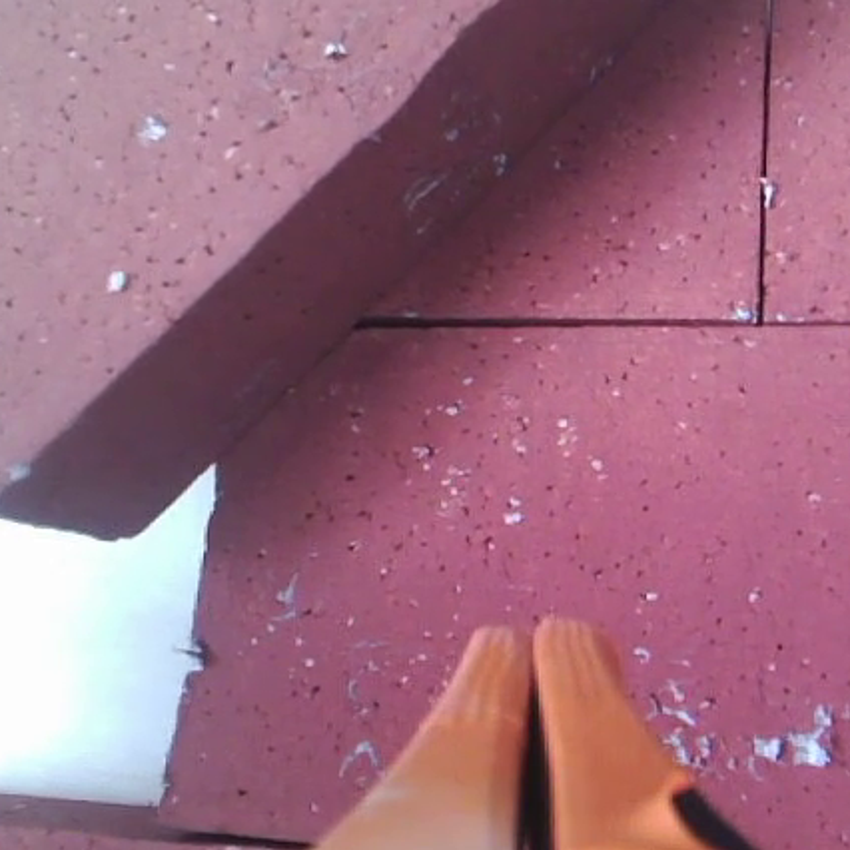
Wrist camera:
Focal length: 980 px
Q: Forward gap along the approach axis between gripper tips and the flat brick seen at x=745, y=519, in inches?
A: 3.7 inches
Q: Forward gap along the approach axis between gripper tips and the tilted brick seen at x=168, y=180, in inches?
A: 4.4 inches
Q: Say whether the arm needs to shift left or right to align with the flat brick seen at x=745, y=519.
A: right
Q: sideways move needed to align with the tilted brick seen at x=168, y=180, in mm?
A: 76 millimeters to the left
